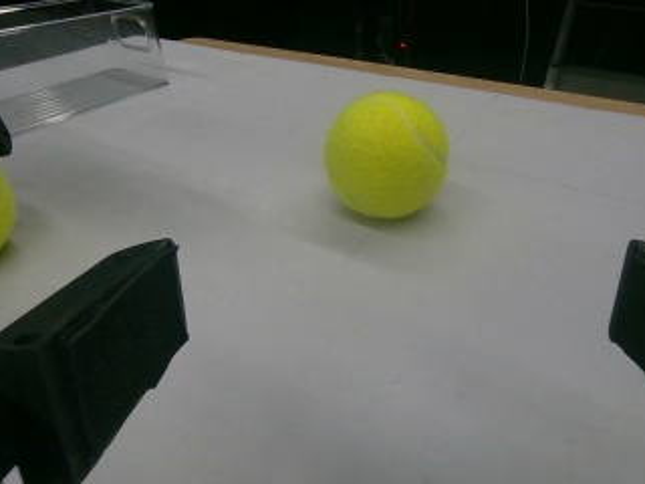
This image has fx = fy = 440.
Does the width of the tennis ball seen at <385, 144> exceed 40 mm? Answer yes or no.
Yes

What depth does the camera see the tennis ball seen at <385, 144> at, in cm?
20.5

